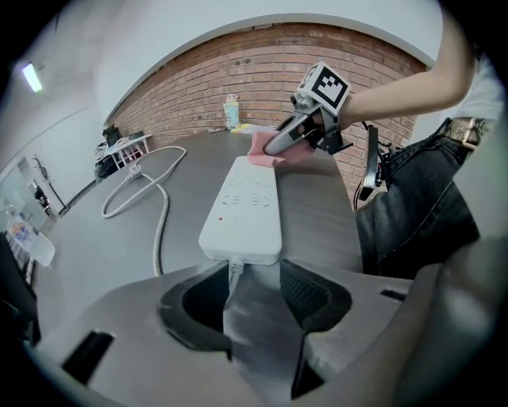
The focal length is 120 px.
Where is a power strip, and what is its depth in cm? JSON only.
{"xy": [242, 225], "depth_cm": 12.7}
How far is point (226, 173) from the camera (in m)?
0.273
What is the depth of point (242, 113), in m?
0.745
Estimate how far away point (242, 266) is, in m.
0.109
